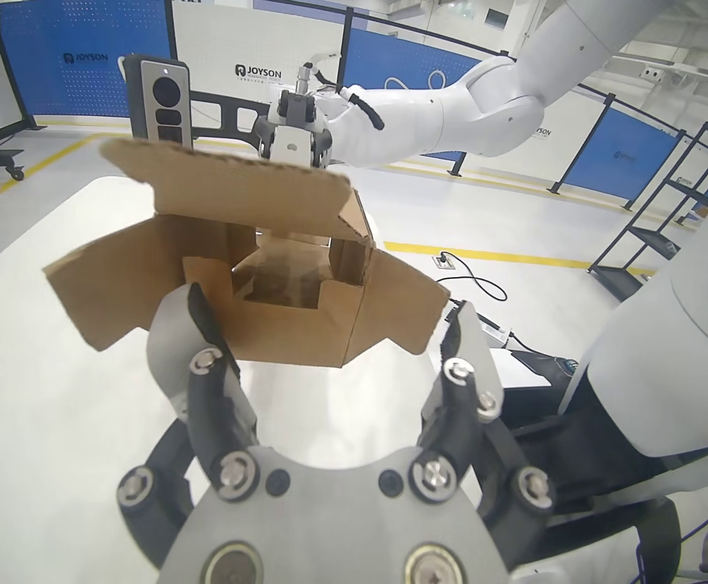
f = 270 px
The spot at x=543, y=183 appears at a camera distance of 327.6 cm.
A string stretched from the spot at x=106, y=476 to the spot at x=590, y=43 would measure 64.4 cm.
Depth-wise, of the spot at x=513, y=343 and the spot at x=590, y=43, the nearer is the spot at x=590, y=43.
